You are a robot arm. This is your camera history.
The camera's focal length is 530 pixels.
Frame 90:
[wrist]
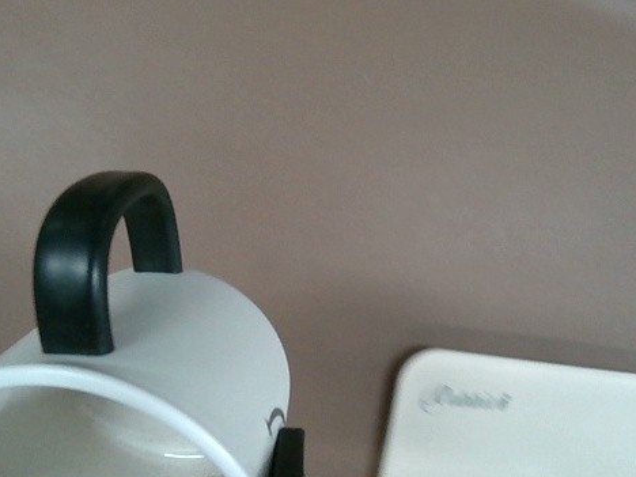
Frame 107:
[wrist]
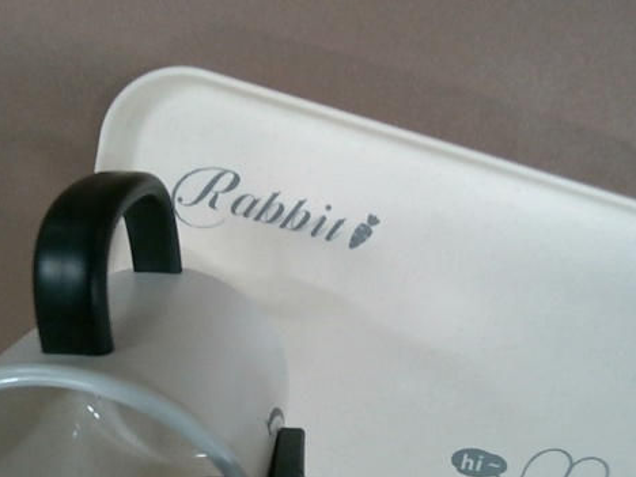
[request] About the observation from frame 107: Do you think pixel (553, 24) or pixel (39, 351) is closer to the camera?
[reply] Pixel (39, 351), it seems.
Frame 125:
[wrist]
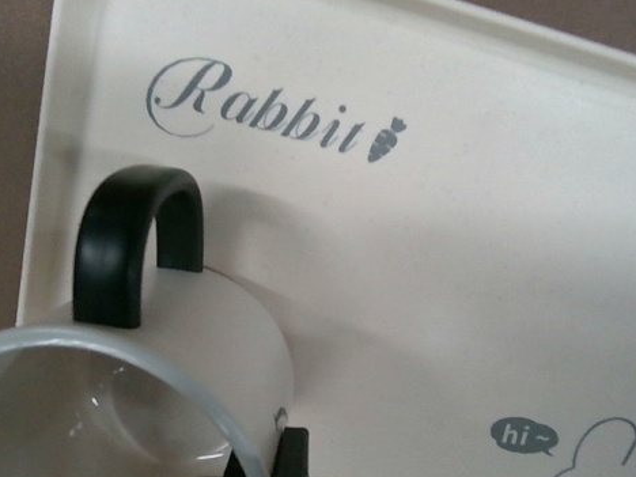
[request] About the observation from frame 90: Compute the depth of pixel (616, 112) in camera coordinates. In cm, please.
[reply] Estimated at 50.2 centimeters.
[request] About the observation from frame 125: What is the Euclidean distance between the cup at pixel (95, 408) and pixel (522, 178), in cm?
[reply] 17.6 centimeters or so.
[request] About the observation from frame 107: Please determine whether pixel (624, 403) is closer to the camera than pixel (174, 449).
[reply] no
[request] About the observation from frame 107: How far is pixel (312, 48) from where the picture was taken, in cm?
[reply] It's 21.2 centimeters away.
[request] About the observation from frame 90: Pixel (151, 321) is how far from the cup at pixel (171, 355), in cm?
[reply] 1.7 centimeters
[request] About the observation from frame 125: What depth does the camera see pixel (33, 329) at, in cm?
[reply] I'd say 11.3 centimeters.
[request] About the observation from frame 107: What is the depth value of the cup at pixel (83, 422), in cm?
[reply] Depth: 18.3 centimeters.
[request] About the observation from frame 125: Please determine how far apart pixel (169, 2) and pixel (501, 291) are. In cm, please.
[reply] About 15.1 centimeters apart.
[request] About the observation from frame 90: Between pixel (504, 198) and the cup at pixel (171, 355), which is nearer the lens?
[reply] Going with the cup at pixel (171, 355).
